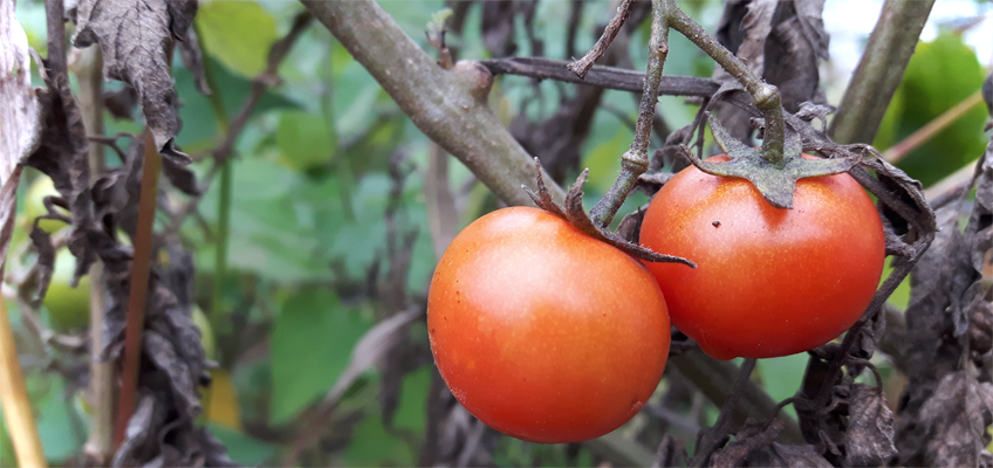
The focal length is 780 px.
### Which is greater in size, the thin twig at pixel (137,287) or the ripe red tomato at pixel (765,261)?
The thin twig

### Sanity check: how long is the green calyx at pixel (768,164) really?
3.5 cm

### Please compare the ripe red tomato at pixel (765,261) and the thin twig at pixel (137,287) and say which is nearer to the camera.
The ripe red tomato

